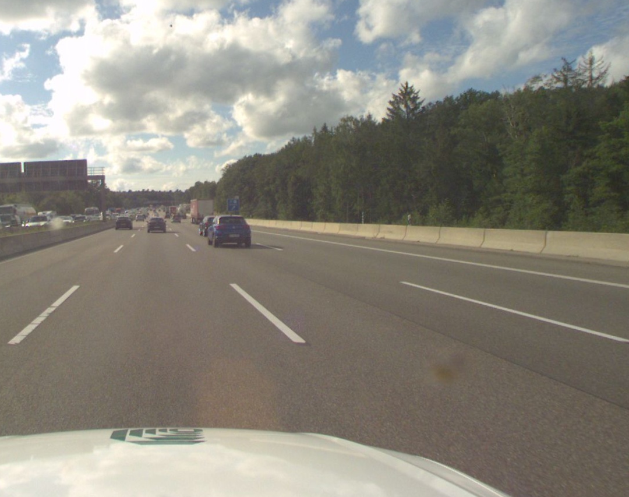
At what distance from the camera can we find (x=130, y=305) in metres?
9.37

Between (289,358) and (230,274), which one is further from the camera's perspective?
(230,274)

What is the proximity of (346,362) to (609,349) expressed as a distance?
9.89ft

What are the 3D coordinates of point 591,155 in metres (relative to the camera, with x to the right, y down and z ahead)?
(24.66, -8.97, 63.46)

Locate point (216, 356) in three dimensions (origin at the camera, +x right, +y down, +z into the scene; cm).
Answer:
(-110, 116, 617)

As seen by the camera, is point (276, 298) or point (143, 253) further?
point (143, 253)

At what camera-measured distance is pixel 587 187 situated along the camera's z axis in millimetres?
60916

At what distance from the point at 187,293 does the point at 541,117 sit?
6086 centimetres

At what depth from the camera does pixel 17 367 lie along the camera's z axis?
5285mm

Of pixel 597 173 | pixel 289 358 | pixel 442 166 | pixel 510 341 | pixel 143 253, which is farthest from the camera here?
pixel 442 166

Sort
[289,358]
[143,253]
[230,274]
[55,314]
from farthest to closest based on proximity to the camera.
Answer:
[143,253], [230,274], [55,314], [289,358]

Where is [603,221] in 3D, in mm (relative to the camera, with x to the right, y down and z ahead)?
(20768, -2291, 51804)

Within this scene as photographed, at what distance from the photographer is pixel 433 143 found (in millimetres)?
86019

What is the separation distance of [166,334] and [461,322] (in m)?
4.09

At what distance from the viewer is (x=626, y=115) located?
5855 centimetres

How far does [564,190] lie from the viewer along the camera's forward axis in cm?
6521

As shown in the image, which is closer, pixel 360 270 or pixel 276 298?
pixel 276 298

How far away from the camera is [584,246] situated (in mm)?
20356

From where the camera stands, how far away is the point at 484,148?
80.9 m

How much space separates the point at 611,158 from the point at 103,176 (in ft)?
180

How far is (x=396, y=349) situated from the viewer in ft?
22.7

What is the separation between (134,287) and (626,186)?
62189 mm

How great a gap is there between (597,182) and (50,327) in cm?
6433
